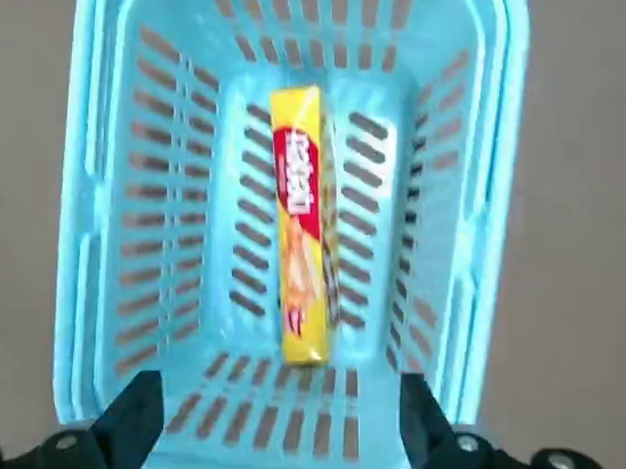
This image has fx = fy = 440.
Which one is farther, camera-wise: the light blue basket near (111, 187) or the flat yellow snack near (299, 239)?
the flat yellow snack

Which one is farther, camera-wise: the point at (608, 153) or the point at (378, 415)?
the point at (608, 153)

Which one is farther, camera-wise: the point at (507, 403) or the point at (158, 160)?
the point at (507, 403)

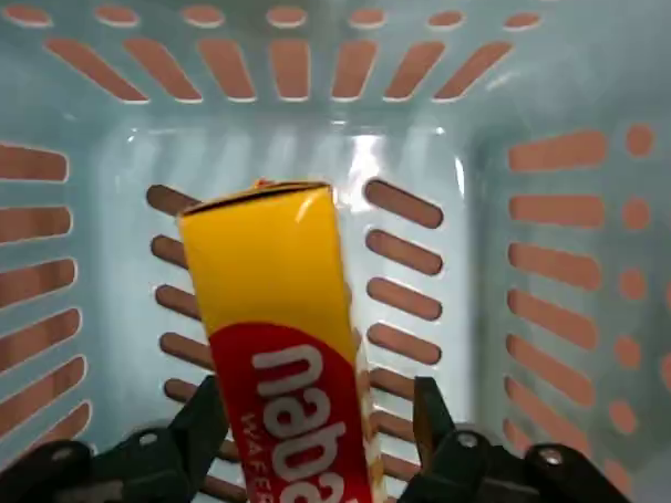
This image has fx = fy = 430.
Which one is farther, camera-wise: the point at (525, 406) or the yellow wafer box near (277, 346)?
the point at (525, 406)

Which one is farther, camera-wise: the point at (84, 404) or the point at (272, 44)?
the point at (84, 404)

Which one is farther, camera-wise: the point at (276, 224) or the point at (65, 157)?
the point at (65, 157)

